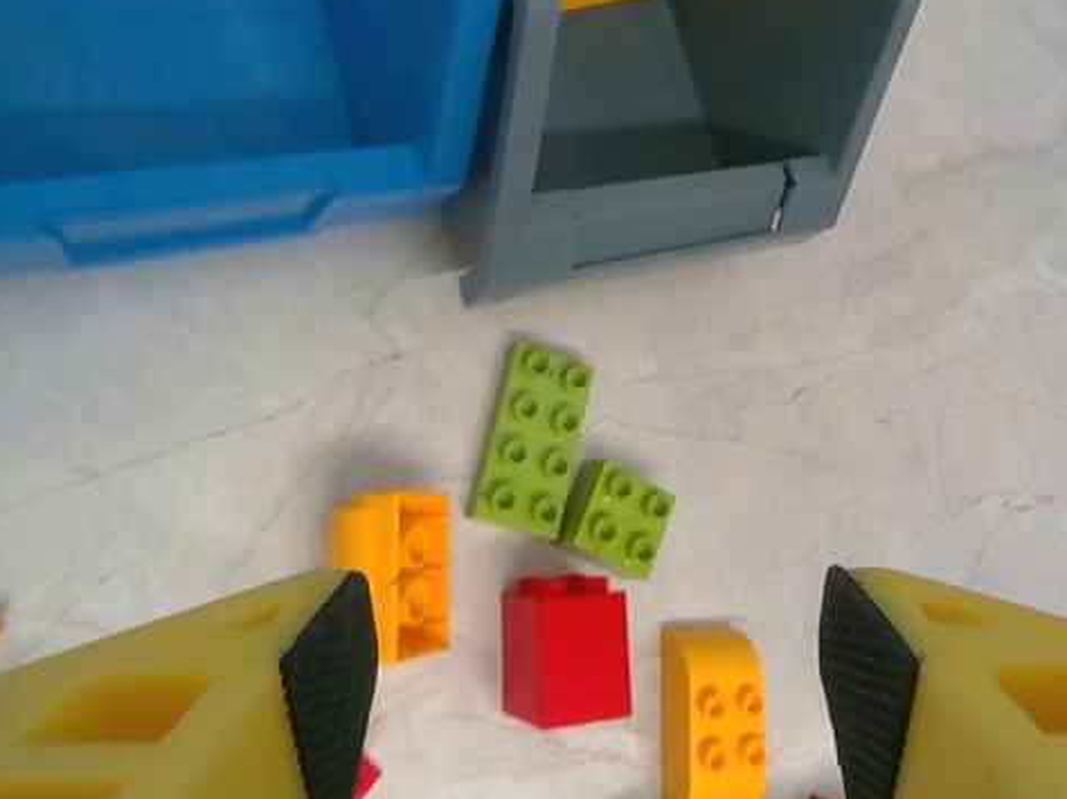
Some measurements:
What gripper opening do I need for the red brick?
4.1 cm wide.

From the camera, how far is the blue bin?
Close to 23.3 cm.

